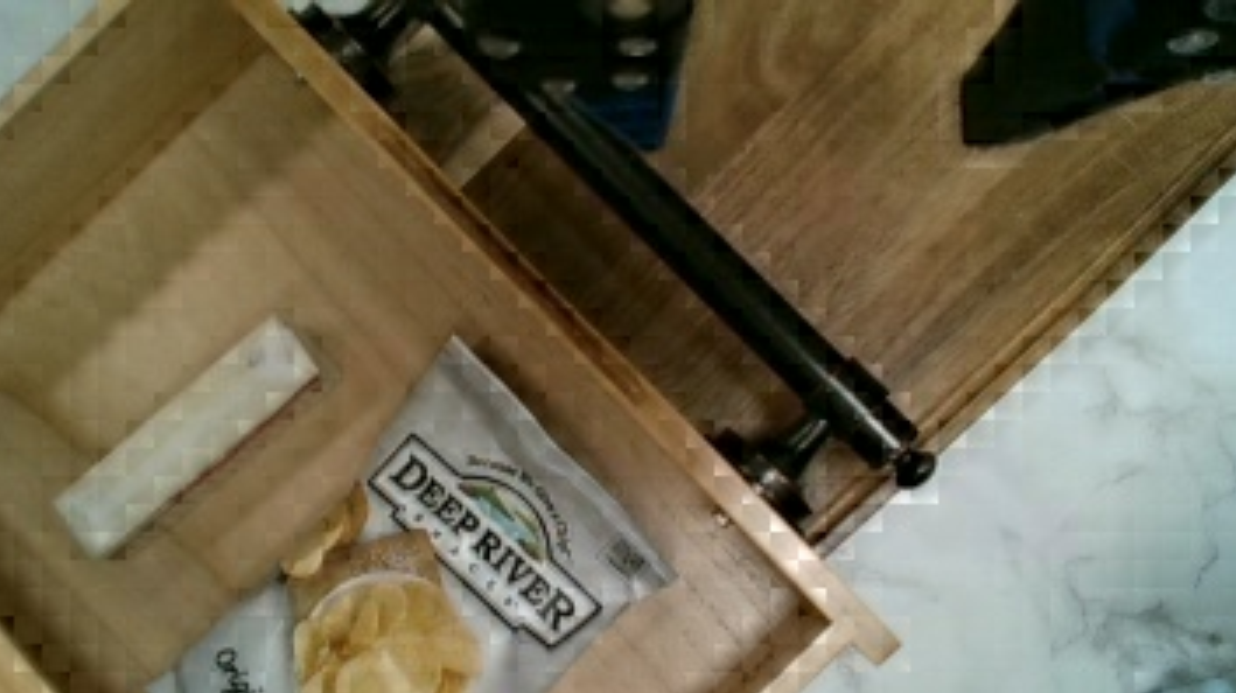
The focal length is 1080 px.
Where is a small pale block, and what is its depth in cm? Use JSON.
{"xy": [187, 432], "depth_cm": 41.9}
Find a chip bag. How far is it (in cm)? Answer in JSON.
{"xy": [414, 600], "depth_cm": 40.7}
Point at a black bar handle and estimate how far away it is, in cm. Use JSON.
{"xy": [688, 264], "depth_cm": 39.2}
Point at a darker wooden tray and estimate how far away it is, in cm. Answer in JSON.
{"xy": [898, 225], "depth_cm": 45.6}
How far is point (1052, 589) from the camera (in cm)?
45.0
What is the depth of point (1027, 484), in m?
0.453
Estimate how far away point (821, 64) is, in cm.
46.4
